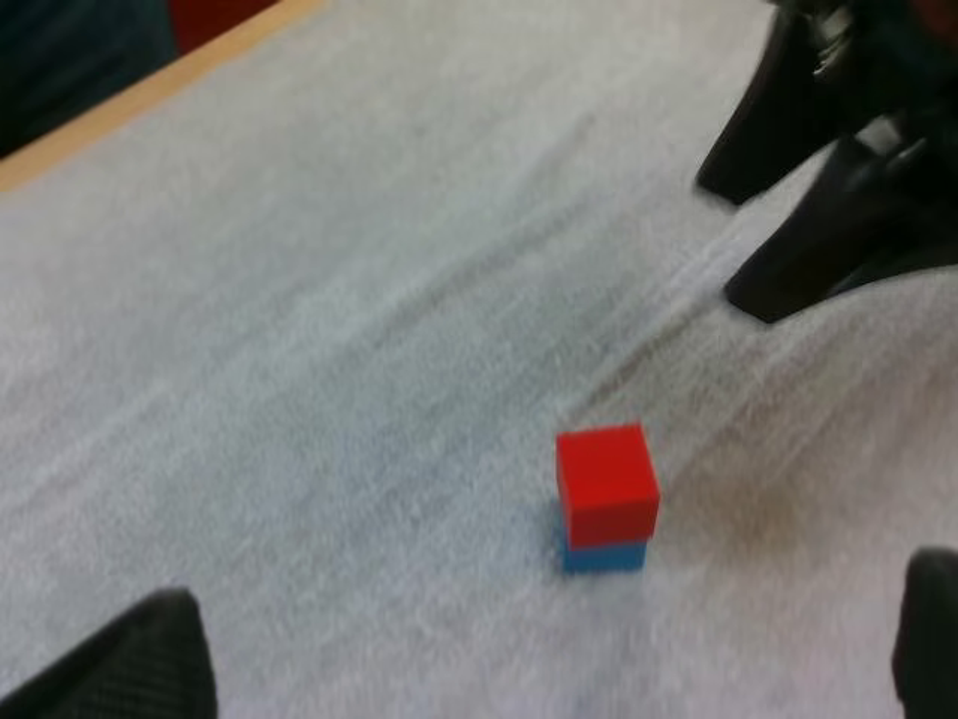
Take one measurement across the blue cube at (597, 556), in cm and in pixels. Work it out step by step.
Actual size ≈ 3.8 cm
Opposite edges: (564, 552), (644, 562)
Apparent size = √((644 - 564)² + (562 - 552)²) = 81 px
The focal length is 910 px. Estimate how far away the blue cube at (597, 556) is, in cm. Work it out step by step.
Depth = focal length × actual size / apparent size = 910 × 3.8 / 81 = 42.7 cm
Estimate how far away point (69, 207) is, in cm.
63.4
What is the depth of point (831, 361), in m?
0.480
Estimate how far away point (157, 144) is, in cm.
66.5
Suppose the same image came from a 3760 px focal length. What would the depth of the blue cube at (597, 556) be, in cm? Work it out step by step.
Depth = focal length × actual size / apparent size = 3760 × 3.8 / 81 = 176.4 cm
